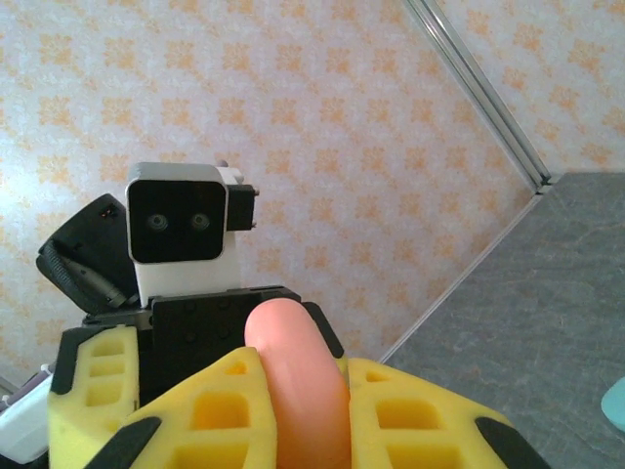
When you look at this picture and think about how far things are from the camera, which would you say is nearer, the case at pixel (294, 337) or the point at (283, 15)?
the case at pixel (294, 337)
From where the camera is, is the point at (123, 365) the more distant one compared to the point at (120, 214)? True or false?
false
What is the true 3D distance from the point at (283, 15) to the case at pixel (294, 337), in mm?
about 721 millimetres
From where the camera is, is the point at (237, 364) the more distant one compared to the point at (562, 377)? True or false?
false
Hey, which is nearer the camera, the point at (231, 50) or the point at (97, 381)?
the point at (97, 381)
